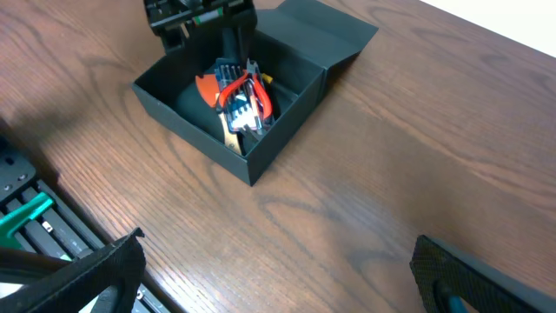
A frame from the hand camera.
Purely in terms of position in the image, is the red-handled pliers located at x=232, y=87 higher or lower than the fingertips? The red-handled pliers located at x=232, y=87 is higher in the image.
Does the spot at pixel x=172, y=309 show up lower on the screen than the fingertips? Yes.
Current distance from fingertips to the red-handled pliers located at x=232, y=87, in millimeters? From the end effector fingertips to the red-handled pliers located at x=232, y=87 it is 340mm.
